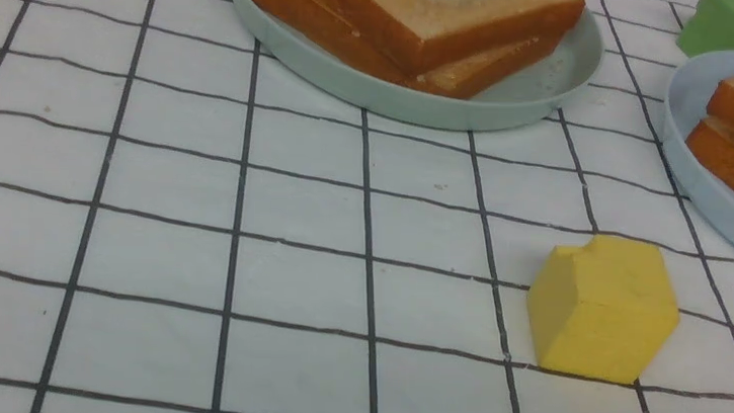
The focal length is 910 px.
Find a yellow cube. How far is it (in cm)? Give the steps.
Location: (600, 308)
Endpoints: (529, 294), (678, 321)
Size in the image = √((678 − 529)² + (321 − 294)²) = 151 px
Actual size ≈ 5.1 cm
Distance = focal length × actual size ÷ size in the image = 910 × 5.1 ÷ 151 = 30.7 cm
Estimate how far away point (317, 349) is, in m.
0.28
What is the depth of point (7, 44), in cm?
34.3
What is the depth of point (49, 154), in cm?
30.6
